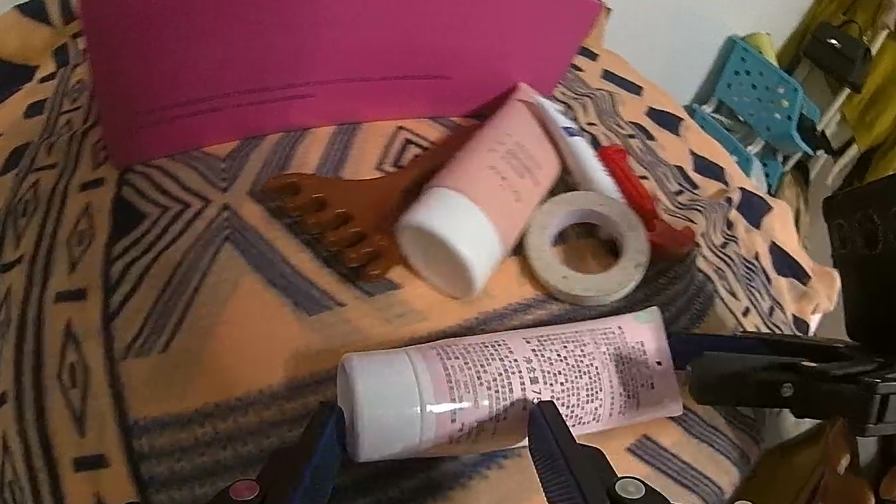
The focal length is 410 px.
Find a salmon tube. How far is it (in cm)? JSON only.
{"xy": [491, 183], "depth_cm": 16.8}
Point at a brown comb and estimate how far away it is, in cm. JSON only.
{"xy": [344, 209], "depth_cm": 16.6}
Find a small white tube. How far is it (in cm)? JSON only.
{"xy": [571, 143], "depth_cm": 20.9}
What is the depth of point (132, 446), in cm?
10.2
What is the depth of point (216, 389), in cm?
12.2
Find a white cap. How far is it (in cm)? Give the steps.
Position in the image: (386, 405)
Opposite edges: (370, 353), (390, 456)
Apparent span = √((390 − 370)² + (456 − 353)²) = 105 px
Real span ≈ 3.0 cm
Distance = focal length × real span ÷ apparent span = 410 × 3.0 ÷ 105 = 11.7 cm
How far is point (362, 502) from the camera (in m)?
0.117
